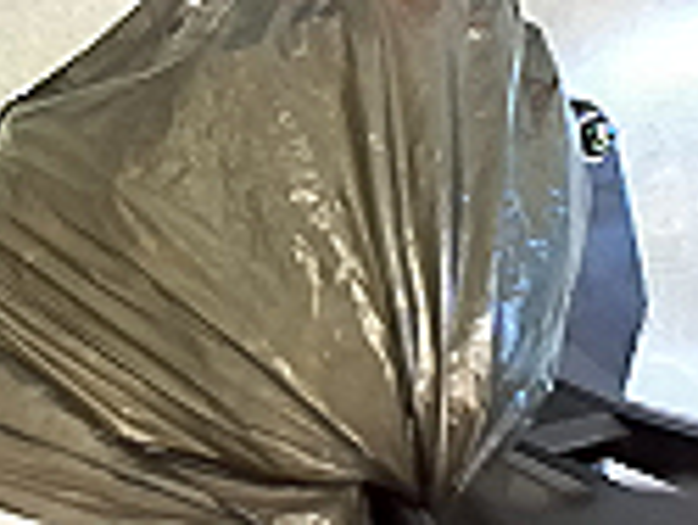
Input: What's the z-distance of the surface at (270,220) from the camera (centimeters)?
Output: ~13.6 centimeters
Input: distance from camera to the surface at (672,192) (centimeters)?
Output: ~113.3 centimeters
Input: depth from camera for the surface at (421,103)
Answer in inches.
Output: ~5.7 inches
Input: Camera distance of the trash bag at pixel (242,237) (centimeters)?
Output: ~13.5 centimeters
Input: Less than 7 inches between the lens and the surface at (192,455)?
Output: yes
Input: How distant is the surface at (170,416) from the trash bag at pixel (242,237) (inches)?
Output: ~2.0 inches
